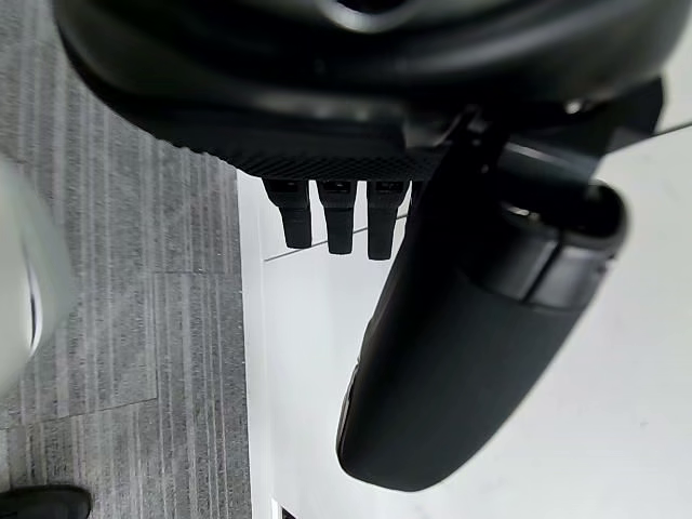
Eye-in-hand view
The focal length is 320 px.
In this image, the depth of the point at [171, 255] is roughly 604mm.
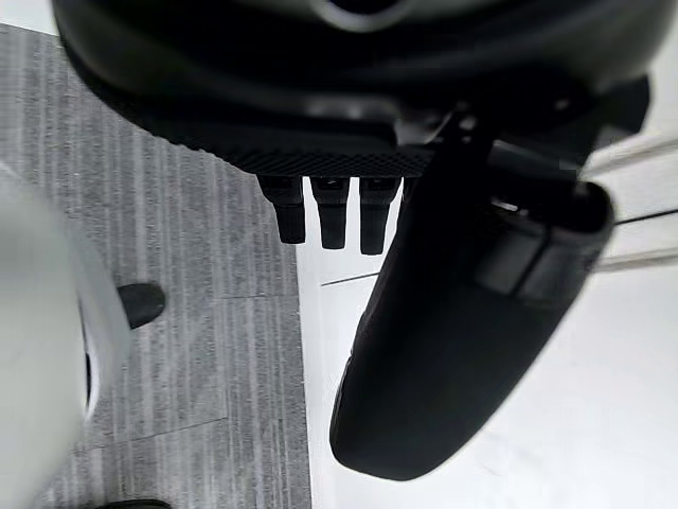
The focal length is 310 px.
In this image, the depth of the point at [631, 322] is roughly 215mm.
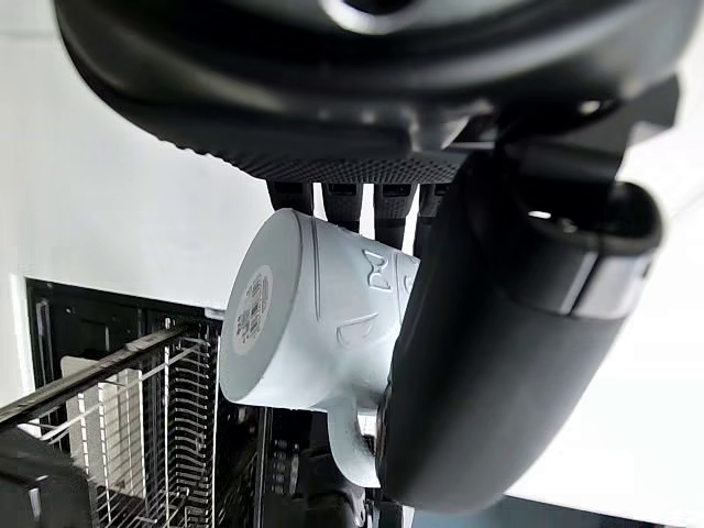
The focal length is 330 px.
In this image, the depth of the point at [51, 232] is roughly 568mm.
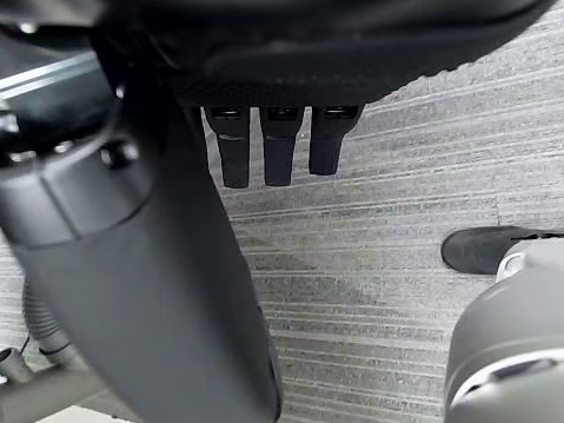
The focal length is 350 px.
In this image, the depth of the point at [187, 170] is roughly 61mm.
